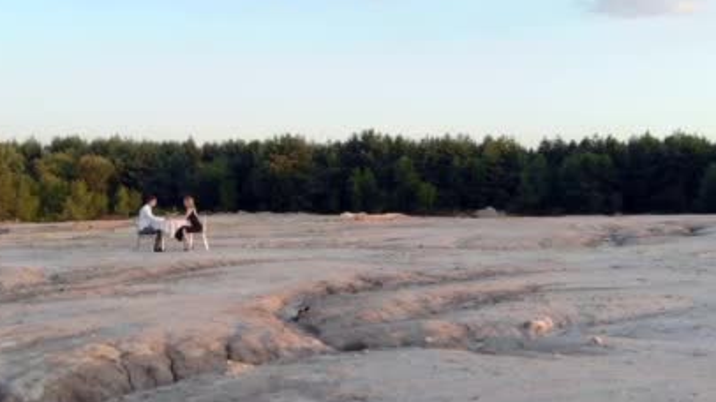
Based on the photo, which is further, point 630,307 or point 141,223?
point 141,223

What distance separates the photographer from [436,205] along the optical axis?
45394 millimetres

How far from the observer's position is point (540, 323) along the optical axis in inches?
458

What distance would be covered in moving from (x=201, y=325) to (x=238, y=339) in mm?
599

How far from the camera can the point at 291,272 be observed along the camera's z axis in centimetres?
1601

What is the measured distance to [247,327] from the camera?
11.8 meters

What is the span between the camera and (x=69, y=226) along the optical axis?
121ft

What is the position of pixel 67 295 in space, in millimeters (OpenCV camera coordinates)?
(-3926, 1277, 14752)

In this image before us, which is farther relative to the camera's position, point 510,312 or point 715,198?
point 715,198

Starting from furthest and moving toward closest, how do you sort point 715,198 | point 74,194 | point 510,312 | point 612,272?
point 74,194
point 715,198
point 612,272
point 510,312

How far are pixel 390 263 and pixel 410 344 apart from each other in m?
6.36

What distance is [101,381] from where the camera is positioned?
1011 centimetres

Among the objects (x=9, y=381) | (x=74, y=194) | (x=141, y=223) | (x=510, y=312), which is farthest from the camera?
(x=74, y=194)

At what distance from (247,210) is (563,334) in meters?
38.4

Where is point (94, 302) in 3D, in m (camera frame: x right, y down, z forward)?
(-3.34, 1.29, 13.84)

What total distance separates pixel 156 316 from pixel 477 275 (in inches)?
207

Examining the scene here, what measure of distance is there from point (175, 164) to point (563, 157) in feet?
59.6

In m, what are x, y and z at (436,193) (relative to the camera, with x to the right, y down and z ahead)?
(3.24, -0.33, 45.46)

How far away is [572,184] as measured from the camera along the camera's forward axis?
4203 centimetres

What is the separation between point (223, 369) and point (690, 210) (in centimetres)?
3277

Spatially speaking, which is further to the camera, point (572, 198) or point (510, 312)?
point (572, 198)

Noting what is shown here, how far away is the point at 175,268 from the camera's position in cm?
1724

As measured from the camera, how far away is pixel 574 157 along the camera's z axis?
42540 mm
